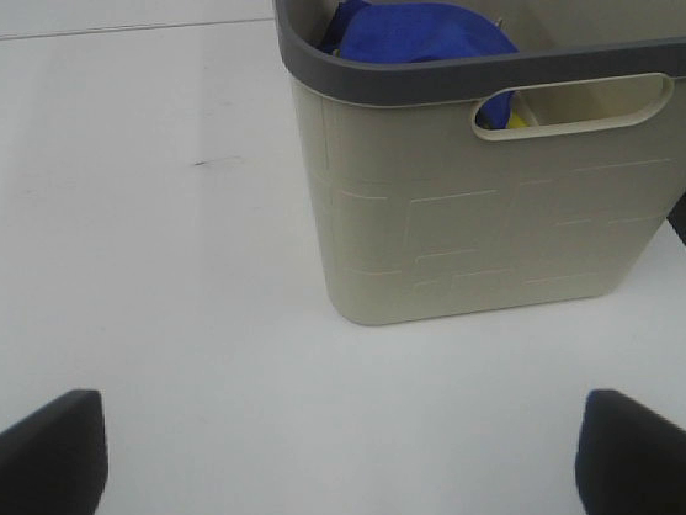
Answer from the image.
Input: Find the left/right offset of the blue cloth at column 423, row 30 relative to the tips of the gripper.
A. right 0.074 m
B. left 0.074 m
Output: A. right 0.074 m
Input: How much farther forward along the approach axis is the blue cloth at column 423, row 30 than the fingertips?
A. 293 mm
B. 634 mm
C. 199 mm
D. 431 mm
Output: D. 431 mm
